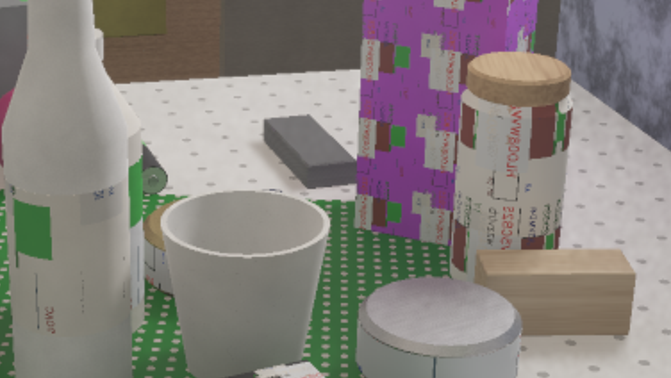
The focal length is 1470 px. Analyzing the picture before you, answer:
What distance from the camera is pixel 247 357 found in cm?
74.0

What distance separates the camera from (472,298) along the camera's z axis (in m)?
0.779

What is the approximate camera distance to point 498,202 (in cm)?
82.6

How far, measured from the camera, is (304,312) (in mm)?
747

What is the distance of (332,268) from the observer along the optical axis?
888 mm

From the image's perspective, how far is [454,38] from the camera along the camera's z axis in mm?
873
